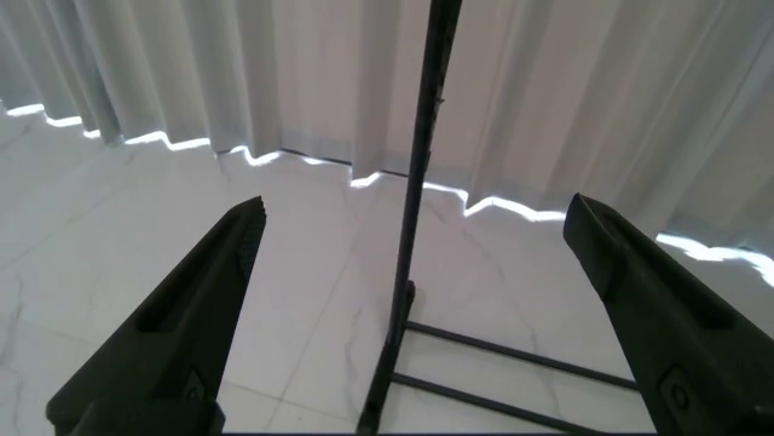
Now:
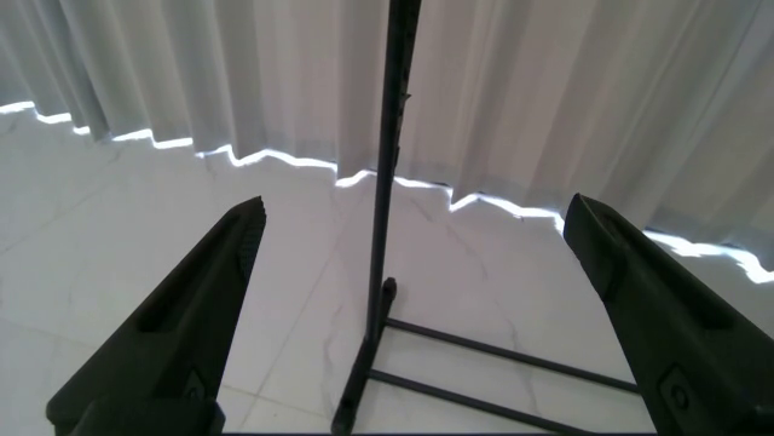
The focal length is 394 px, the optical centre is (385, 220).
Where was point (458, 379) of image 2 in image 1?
[480, 383]
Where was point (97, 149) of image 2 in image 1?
[108, 152]
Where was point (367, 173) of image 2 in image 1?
[380, 175]
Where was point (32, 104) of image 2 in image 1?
[42, 107]
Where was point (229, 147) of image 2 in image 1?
[244, 147]
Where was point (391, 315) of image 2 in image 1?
[410, 318]
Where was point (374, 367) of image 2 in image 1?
[396, 370]
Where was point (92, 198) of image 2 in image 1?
[108, 199]
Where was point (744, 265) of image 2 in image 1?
[760, 269]
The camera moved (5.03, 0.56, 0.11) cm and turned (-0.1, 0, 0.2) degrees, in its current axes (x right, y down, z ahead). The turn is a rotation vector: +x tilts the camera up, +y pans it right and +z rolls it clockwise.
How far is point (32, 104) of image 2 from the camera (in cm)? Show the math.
Match in image 1: (42, 107)
Lens distortion: small
With the camera's turn undone = (42, 107) rotated by (0.1, 0, -0.2) degrees = (41, 107)
Parallax in x = 41 − 32 = 9 px, too small to triangulate
Estimated depth ≈ 159.1 cm
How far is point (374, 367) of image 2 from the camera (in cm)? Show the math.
Match in image 1: (396, 370)
Lens distortion: small
With the camera's turn undone = (396, 370) rotated by (0.1, 0, -0.2) degrees = (397, 369)
Parallax in x = 397 − 374 = 23 px
Pixels from centre = 397 − 385 = 12 px
Depth = (focal length × move right − pixels from centre × move ahead) / parallax = (394 × 5.03 − 12 × 0.11) / 23 = (1981.82 − 1.32) / 23 = 1980.5 / 23 = 86.1 cm
